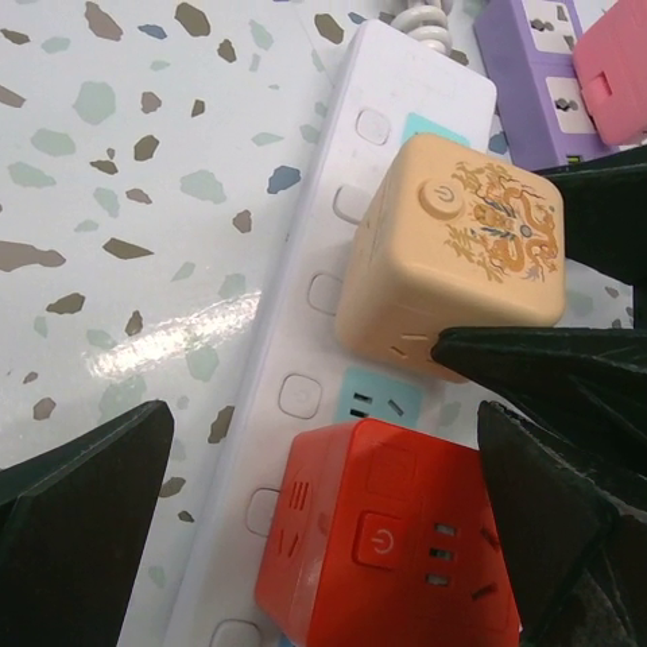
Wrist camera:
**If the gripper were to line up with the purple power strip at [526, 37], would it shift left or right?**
Looks like right.

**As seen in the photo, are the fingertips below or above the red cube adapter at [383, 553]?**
In the photo, the fingertips are above the red cube adapter at [383, 553].

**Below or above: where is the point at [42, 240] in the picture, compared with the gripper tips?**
In the picture, the point at [42, 240] is above the gripper tips.

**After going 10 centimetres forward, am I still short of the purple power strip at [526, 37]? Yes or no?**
Yes

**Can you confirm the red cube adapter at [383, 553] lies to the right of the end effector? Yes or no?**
Yes

